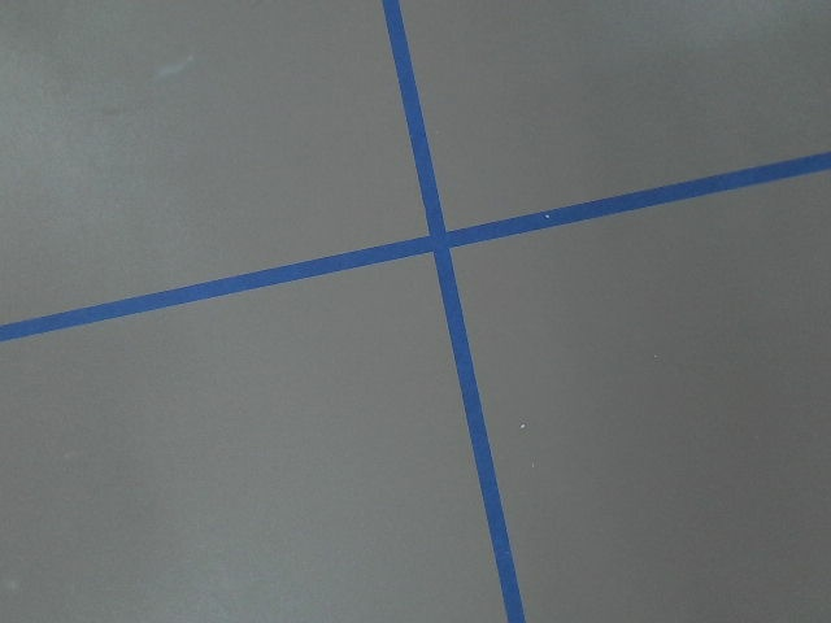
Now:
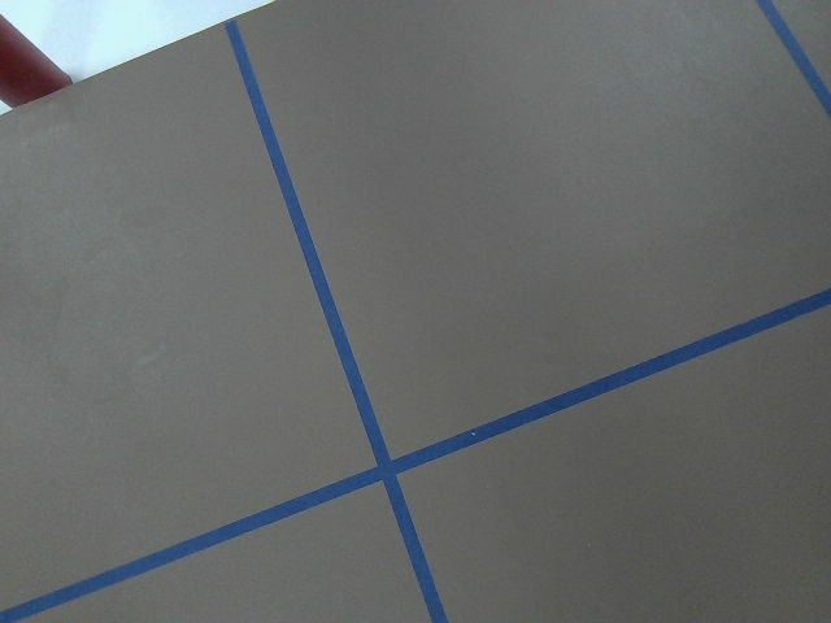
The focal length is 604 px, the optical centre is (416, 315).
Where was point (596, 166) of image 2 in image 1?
out of view
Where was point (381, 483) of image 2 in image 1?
[430, 254]
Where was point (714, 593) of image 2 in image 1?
[779, 426]
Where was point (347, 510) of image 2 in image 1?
[388, 279]
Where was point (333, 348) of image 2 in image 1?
[396, 90]
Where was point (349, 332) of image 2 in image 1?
[419, 74]
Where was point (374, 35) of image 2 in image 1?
out of view
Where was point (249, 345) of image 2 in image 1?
[296, 71]
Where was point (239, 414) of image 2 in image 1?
[275, 152]
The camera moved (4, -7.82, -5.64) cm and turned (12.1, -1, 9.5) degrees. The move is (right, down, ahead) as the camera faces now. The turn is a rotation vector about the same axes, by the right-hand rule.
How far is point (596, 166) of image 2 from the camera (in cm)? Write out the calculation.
Same point in image 1: out of view, so can't triangulate
Depth by eye ≈ 45.3 cm
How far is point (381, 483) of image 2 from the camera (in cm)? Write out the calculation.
Same point in image 1: (430, 254)
Lens distortion: small
Without the rotation = (430, 254) rotated by (-12.1, 1, -9.5) degrees = (441, 379)
Parallax in y = 379 - 483 = -104 px
Pixels from centre = 379 - 315 = 64 px
Depth = (focal length * move down - pixels from centre * move ahead) / parallax = (604 * (-7.82) - 64 * (-5.64)) / (-104) = (-4723.28 - (-360.96)) / (-104) = -4362.32 / (-104) = 41.9 cm
